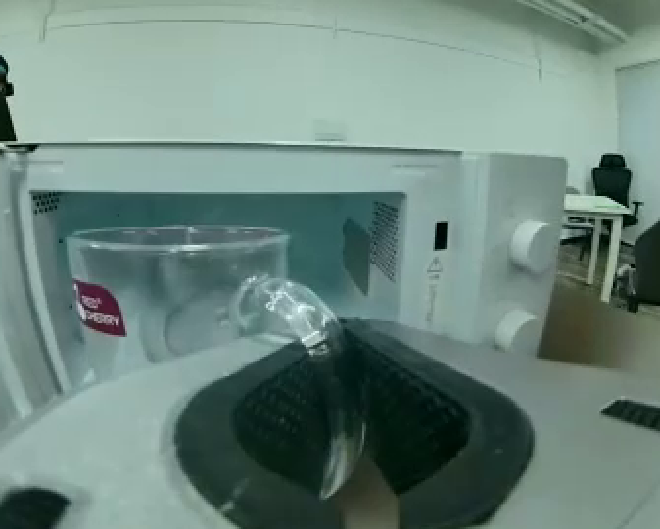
Roughly how far is the point at (188,22) from the point at (514,2) in the actual scene? Report lengths in feet. Just the number. 11.5
Would you say the point at (514,2) is behind the point at (224,28), depth-wise, from the camera's view? (Y/N) Y
Tell me the distance from the viewpoint to the point at (586,177). Report lengths in feet. Just the number. 10.0
Okay, the point at (388,257) versus the point at (188,2): which one's closer to the camera? point at (388,257)
Which is farther away in this picture, the point at (188,22) or the point at (335,279)? point at (188,22)
